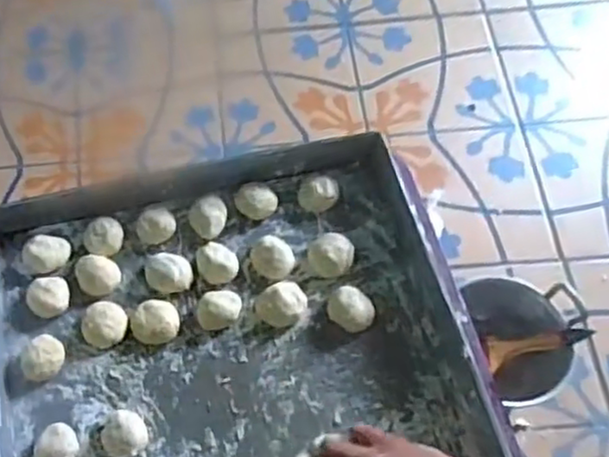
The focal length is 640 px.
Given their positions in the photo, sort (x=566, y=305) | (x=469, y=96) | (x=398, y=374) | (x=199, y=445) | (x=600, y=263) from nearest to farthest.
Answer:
(x=199, y=445) → (x=398, y=374) → (x=566, y=305) → (x=600, y=263) → (x=469, y=96)

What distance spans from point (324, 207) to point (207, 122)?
0.408 metres

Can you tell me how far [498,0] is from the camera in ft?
4.378

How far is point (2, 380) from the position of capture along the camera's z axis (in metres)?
0.597

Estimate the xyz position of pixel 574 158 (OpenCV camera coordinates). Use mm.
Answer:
(422, -107, 1187)

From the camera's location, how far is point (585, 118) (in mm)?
1236

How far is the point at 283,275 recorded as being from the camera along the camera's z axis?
0.705m

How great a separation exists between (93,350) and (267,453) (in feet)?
0.685

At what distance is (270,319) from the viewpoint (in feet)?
2.227

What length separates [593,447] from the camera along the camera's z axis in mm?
958

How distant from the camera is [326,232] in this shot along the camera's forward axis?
742mm

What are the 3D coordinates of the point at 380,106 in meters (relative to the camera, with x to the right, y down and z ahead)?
(0.118, -0.207, 1.190)

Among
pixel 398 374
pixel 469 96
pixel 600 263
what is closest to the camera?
pixel 398 374

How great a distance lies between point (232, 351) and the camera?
0.667m

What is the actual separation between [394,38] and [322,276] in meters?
0.694

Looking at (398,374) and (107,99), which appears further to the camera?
(107,99)

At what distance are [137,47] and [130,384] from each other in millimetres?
754

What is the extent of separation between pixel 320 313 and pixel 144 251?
0.674 ft

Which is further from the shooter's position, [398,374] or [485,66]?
[485,66]

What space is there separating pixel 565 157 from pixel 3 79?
974 mm

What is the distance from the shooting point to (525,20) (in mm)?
1325

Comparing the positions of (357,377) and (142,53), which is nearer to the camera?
(357,377)

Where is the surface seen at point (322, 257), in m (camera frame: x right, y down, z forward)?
(0.014, 0.032, 0.712)
